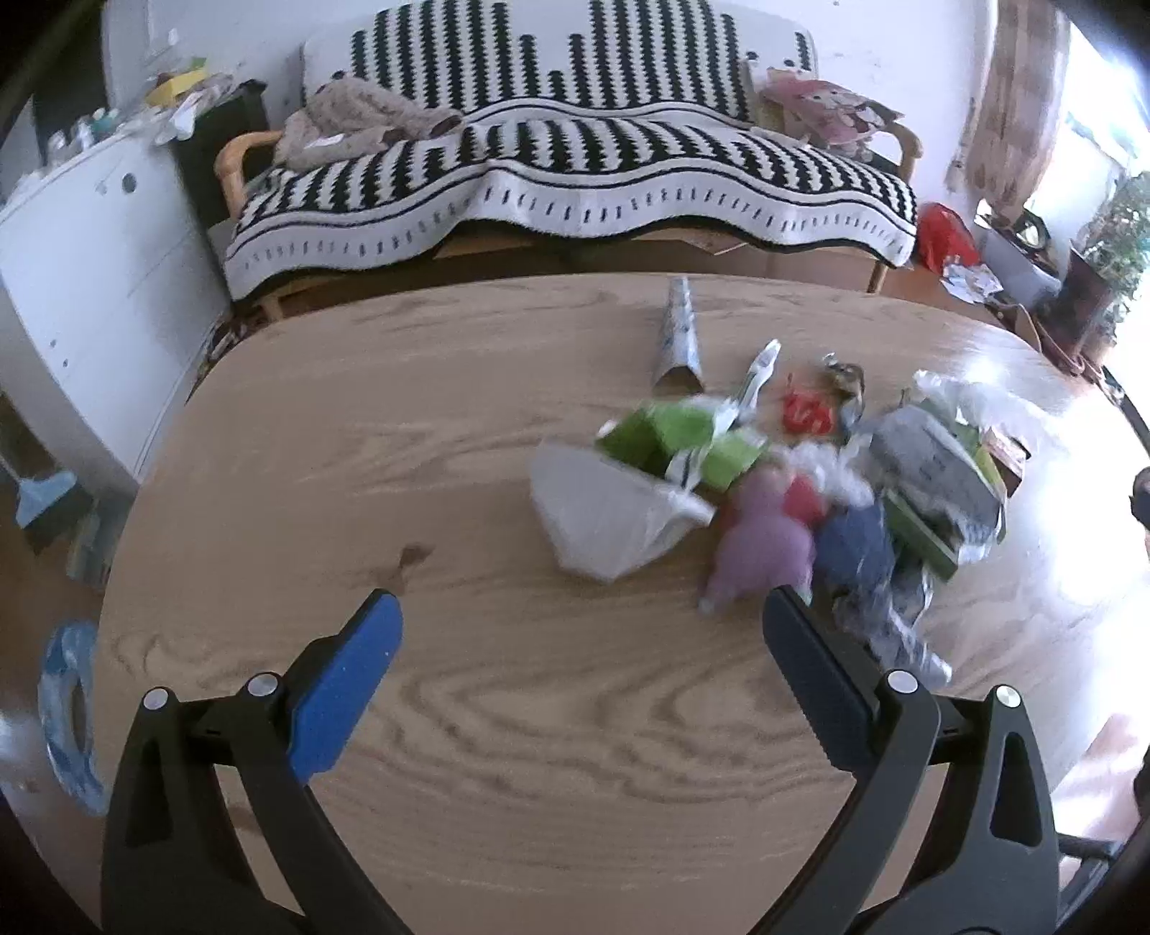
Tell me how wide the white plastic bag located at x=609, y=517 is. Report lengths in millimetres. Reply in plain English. It's about 68 millimeters across.
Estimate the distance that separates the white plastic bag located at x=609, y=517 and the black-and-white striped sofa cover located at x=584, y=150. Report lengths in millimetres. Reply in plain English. I get 781 millimeters.
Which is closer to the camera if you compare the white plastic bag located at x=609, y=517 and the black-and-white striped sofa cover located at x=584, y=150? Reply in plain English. The nearer one is the white plastic bag.
